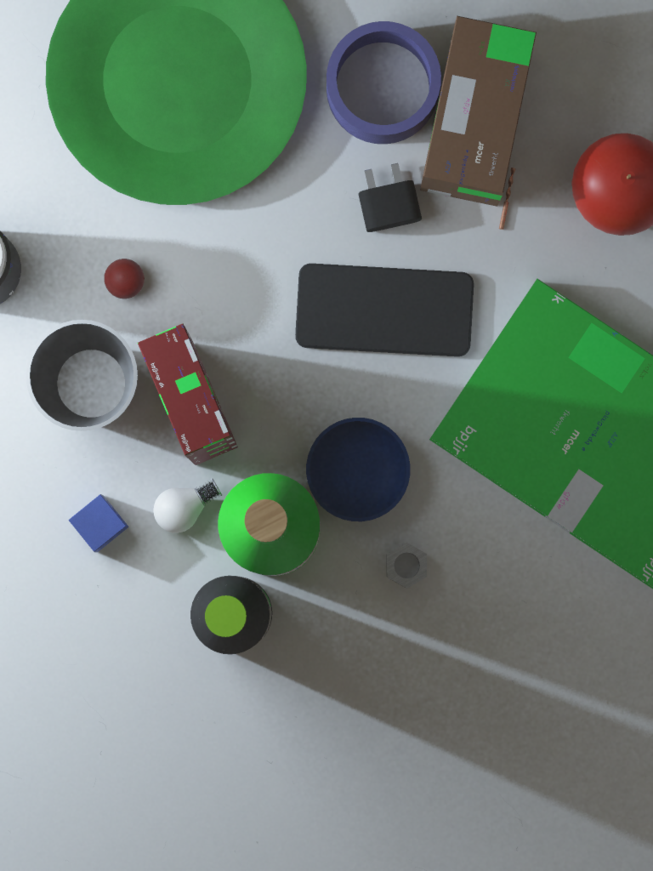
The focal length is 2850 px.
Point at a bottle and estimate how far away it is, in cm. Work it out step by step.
Position in the image: (269, 524)
Edges: (269, 473), (269, 575)
Size in pixels = 575 - 473 = 102 px
Actual size: about 7.6 cm
Distance from the camera = focal length * actual size / size in pixels = 2850 * 7.6 / 102 = 212.4 cm
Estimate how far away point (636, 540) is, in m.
2.282
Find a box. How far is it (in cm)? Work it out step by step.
Position in the image: (187, 395)
Edges: (164, 404), (211, 385)
Size in pixels = sqrt((211 - 164)^2 + (404 - 385)^2) = 51 px
Actual size: about 3.8 cm
Distance from the camera = focal length * actual size / size in pixels = 2850 * 3.8 / 51 = 212.4 cm
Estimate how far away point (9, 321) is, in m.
2.319
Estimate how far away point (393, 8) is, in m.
2.332
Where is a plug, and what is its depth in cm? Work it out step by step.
Position in the image: (388, 202)
Edges: (361, 202), (415, 190)
Size in pixels = sqrt((415 - 361)^2 + (202 - 190)^2) = 55 px
Actual size: about 4.5 cm
Distance from the camera = focal length * actual size / size in pixels = 2850 * 4.5 / 55 = 233.2 cm
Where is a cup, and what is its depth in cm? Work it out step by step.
Position in the image: (82, 375)
Edges: (42, 414), (120, 336)
Size in pixels = sqrt((120 - 42)^2 + (414 - 336)^2) = 110 px
Actual size: about 8.6 cm
Distance from the camera = focal length * actual size / size in pixels = 2850 * 8.6 / 110 = 222.8 cm
